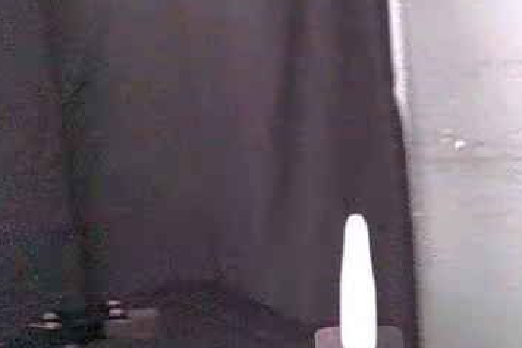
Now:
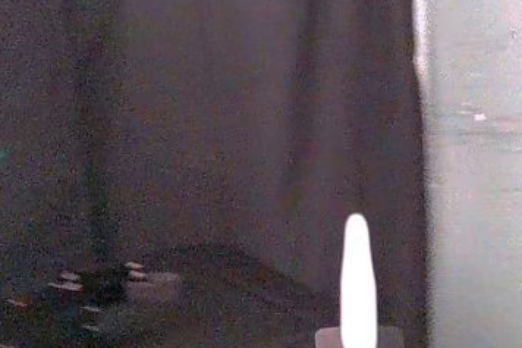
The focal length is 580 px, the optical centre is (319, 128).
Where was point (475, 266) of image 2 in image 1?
[461, 292]
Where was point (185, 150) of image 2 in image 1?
[170, 186]
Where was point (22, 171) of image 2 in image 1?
[8, 212]
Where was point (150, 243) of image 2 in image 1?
[137, 279]
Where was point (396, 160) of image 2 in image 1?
[379, 189]
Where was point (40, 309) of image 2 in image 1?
out of view
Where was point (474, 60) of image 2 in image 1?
[450, 89]
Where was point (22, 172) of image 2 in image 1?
[8, 213]
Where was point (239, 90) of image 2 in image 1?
[222, 125]
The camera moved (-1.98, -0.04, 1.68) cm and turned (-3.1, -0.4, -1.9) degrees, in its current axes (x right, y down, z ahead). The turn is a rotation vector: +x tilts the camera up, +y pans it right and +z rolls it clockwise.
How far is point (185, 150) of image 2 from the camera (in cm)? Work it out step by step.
In image 1: (170, 186)
Lens distortion: small
With the camera's turn undone = (170, 186) rotated by (3.1, 0.4, 1.9) degrees = (174, 150)
Disparity in x = 174 - 185 = -11 px
Pixels from centre = 174 - 319 = -145 px
Depth = (focal length × move right - pixels from centre × move ahead) / disparity = (580 × (-1.98) - (-145) × 1.68) / (-11) = (-1148.4 - (-243.6)) / (-11) = -904.8 / (-11) = 82.3 cm
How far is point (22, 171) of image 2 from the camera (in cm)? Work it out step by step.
In image 1: (8, 212)
Lens distortion: small
With the camera's turn undone = (8, 212) rotated by (3.1, 0.4, 1.9) degrees = (13, 170)
Disparity in x = 13 - 22 = -9 px, too small to triangulate
Depth by eye ≈ 72.3 cm
